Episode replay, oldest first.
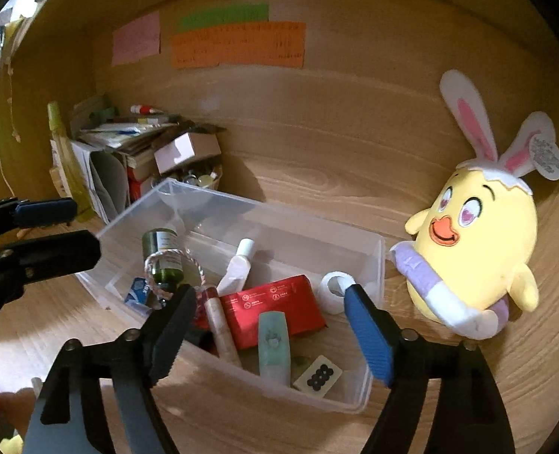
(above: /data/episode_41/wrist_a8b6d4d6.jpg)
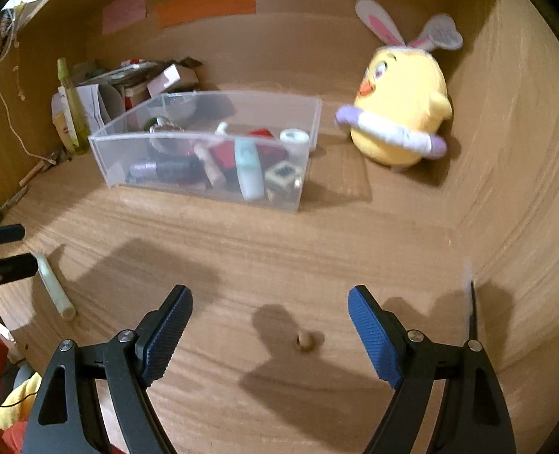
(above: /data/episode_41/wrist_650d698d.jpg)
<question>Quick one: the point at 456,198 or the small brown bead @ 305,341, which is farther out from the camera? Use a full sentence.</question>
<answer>Comparing the point at 456,198 and the small brown bead @ 305,341, the more distant object is the point at 456,198.</answer>
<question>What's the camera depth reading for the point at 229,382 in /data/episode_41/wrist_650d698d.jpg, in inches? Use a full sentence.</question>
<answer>The z-distance from the camera to the point at 229,382 in /data/episode_41/wrist_650d698d.jpg is 4.5 inches.</answer>
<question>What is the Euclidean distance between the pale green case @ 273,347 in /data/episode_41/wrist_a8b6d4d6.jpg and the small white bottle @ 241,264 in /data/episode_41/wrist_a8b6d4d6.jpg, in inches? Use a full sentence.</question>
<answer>The vector from the pale green case @ 273,347 in /data/episode_41/wrist_a8b6d4d6.jpg to the small white bottle @ 241,264 in /data/episode_41/wrist_a8b6d4d6.jpg has a length of 4.0 inches.</answer>
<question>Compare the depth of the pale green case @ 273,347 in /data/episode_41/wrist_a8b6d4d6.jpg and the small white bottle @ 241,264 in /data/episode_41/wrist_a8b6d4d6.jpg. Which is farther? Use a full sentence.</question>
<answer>Of the pale green case @ 273,347 in /data/episode_41/wrist_a8b6d4d6.jpg and the small white bottle @ 241,264 in /data/episode_41/wrist_a8b6d4d6.jpg, the more remote from the camera is the small white bottle.</answer>
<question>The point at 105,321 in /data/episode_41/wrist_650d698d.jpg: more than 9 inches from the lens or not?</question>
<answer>no</answer>
